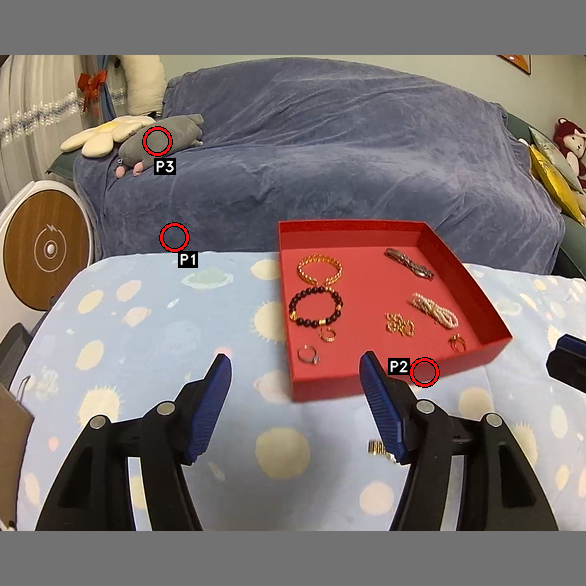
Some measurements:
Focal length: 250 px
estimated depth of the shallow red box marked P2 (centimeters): 19.8
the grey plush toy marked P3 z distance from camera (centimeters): 78.3
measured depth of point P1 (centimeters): 83.7
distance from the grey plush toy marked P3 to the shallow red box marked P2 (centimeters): 113.3
